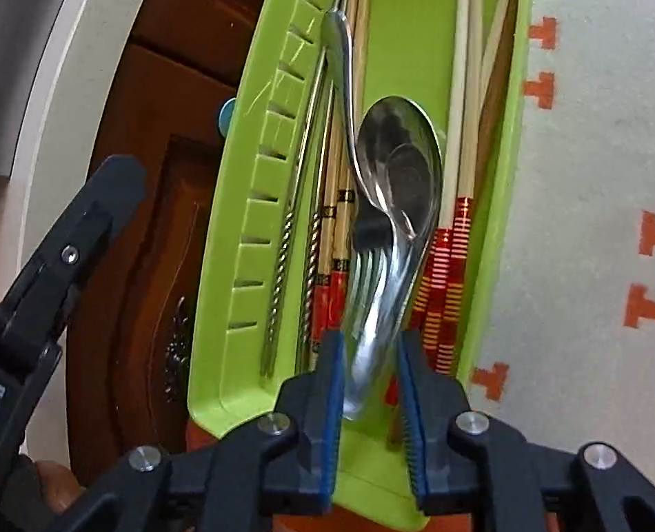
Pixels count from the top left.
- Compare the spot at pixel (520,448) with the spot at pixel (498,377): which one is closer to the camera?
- the spot at pixel (520,448)
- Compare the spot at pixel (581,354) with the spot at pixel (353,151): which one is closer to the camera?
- the spot at pixel (581,354)
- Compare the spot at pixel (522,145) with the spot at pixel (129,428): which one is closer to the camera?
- the spot at pixel (522,145)
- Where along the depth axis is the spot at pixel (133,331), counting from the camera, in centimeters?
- 31.0 cm
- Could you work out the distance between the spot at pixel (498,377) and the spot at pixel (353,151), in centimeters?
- 11.1 cm
